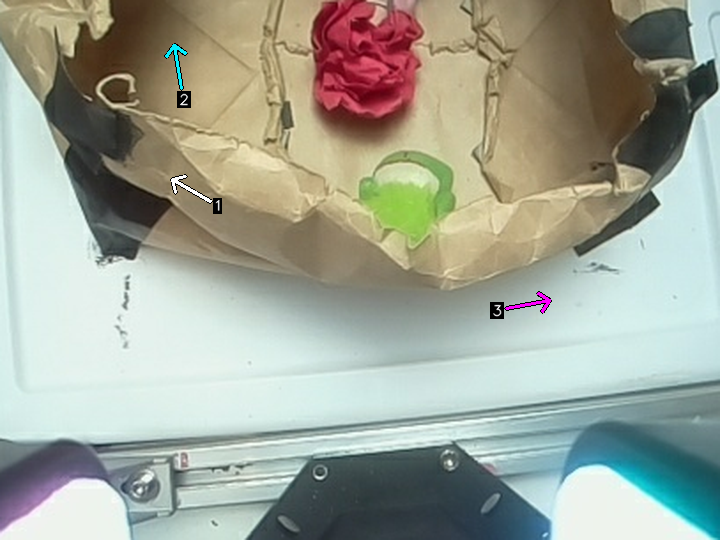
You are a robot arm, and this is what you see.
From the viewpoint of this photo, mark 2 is 12 inches away.
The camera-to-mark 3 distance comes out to 12 inches.
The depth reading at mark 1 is 8 inches.
